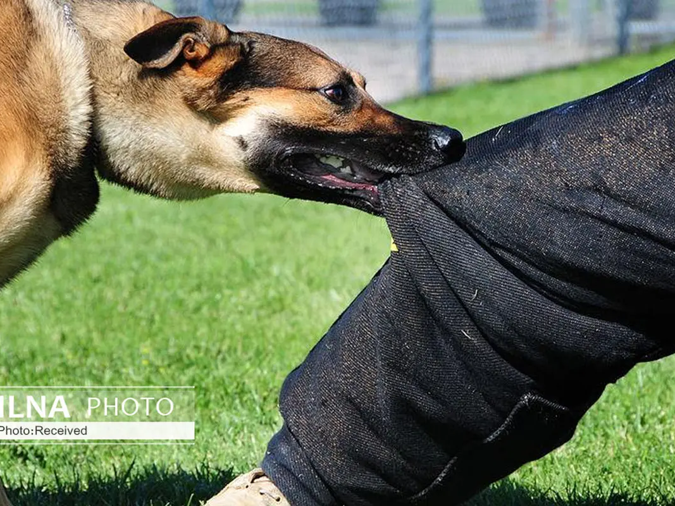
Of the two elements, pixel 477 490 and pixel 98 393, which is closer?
pixel 477 490

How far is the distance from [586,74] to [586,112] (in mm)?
23576

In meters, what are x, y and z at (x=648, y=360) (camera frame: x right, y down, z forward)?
(0.72, 0.25, 4.74)

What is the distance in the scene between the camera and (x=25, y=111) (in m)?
5.77

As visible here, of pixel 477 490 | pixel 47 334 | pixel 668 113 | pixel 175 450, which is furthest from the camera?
pixel 47 334

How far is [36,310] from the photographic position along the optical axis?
10317 millimetres

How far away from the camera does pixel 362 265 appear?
11.9 metres

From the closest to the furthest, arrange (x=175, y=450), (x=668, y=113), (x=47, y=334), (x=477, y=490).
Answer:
(x=668, y=113)
(x=477, y=490)
(x=175, y=450)
(x=47, y=334)

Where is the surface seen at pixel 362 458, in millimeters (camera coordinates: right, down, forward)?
(66, 548, 5469)

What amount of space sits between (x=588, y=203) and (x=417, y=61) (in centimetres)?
2094

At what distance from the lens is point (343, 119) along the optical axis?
6303mm

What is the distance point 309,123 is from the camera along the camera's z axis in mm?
6325

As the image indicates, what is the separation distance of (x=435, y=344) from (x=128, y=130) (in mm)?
1660

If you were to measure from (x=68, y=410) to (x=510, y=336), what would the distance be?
349 centimetres

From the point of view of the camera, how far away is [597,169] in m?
4.54

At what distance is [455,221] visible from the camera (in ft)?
16.0

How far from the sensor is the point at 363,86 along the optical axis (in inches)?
260

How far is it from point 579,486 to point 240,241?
259 inches

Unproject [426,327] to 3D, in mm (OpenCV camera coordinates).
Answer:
(217, 184, 5038)

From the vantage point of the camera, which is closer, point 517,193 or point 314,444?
point 517,193

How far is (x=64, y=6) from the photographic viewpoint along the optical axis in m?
6.23

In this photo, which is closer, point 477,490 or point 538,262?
point 538,262

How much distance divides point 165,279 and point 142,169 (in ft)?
15.9
